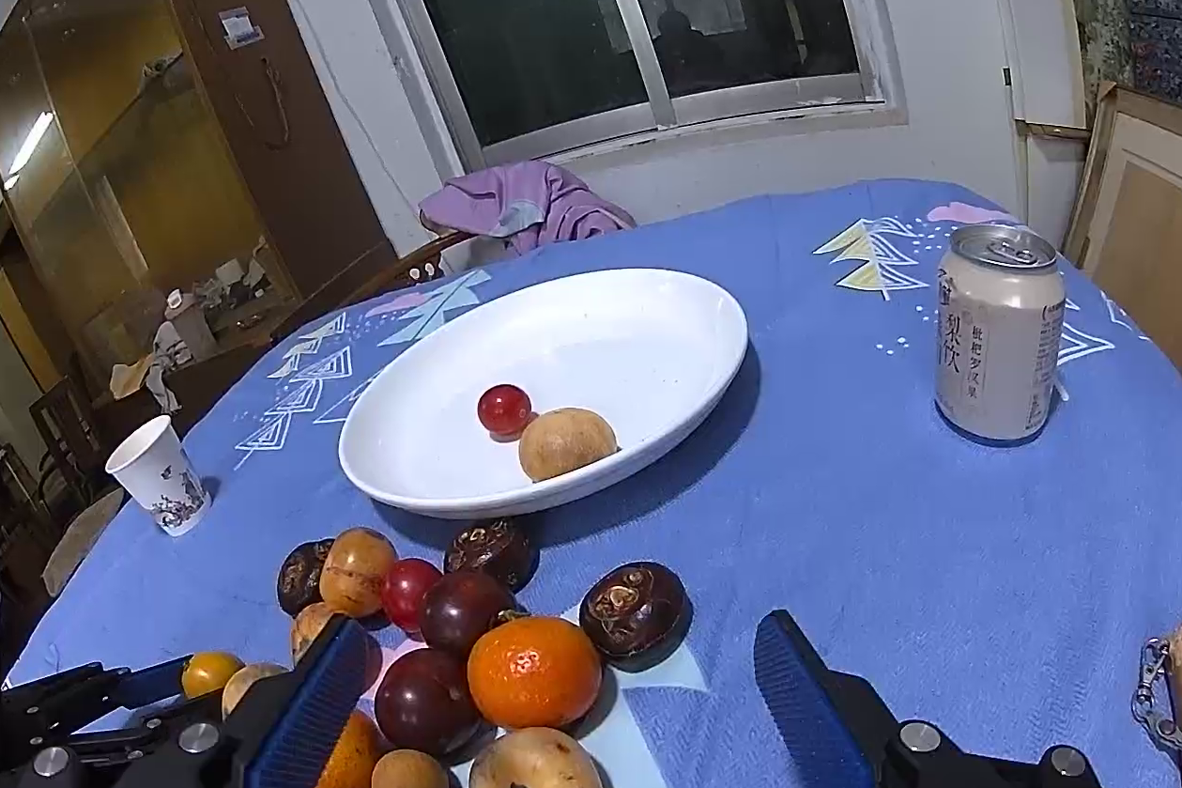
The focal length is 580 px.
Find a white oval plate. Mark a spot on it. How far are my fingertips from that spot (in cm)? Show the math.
Where the fingertips would meet: at (568, 625), depth ≈ 12.9 cm
White oval plate: at (645, 348), depth ≈ 37.3 cm
Forward = object depth - fingertip depth = 37.3 - 12.9 = 24.4 cm
Right of the fingertips ≈ 5.3 cm
Down from the fingertips ≈ -11.3 cm
Distance = √(forward² + right² + down²) = √(24.4² + 5.3² + (-11.3)²) = 27.4 cm
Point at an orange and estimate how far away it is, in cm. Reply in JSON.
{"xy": [536, 671], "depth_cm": 17.6}
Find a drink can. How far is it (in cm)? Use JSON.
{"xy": [1000, 276], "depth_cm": 17.9}
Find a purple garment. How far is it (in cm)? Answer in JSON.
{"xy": [530, 204], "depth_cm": 107.0}
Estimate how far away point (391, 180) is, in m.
1.389
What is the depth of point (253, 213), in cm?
106.0
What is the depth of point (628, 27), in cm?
109.1
